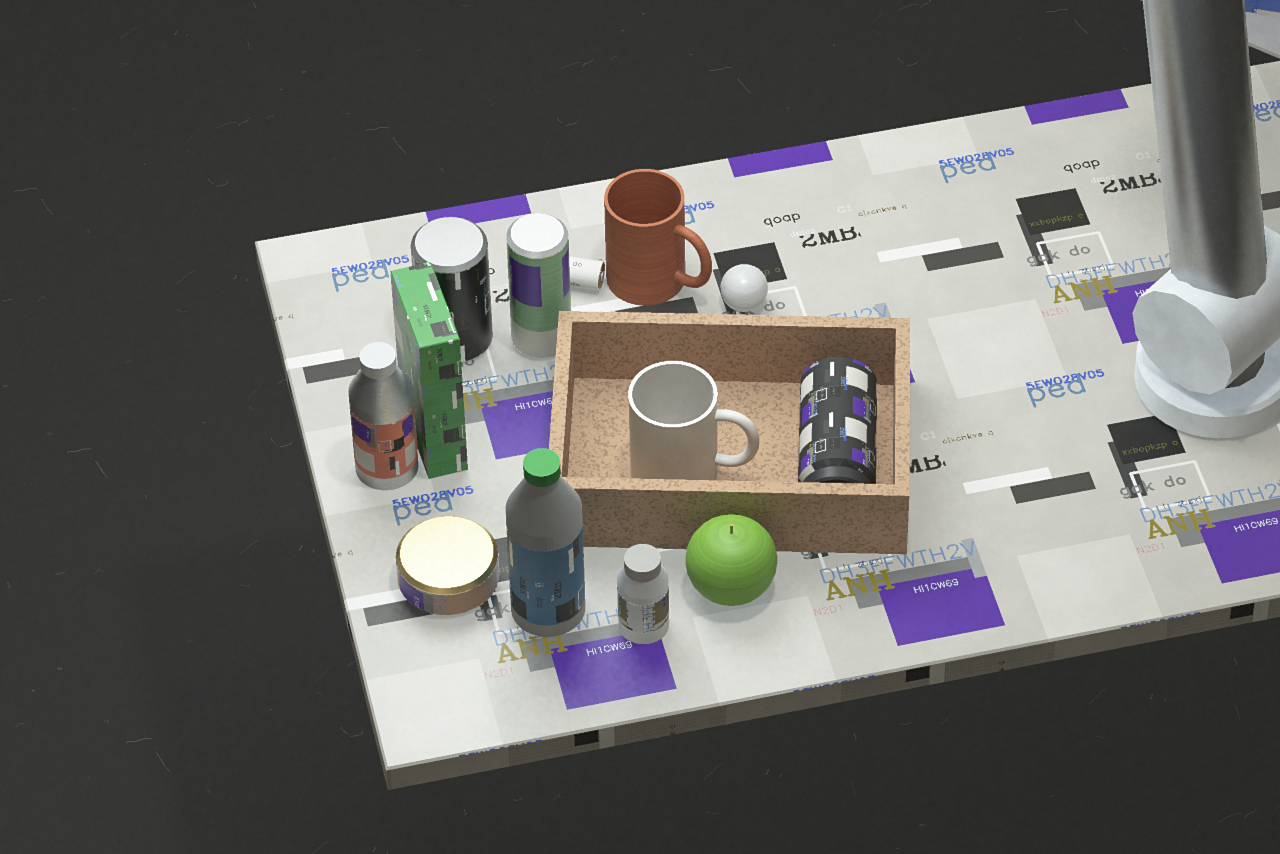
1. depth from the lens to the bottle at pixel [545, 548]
roughly 373 centimeters
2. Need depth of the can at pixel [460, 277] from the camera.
roughly 393 centimeters
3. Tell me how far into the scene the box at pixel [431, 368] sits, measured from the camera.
roughly 383 centimeters
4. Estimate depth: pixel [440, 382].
roughly 384 centimeters
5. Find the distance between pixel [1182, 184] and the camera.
roughly 379 centimeters
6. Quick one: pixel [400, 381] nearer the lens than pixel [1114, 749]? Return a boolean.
true
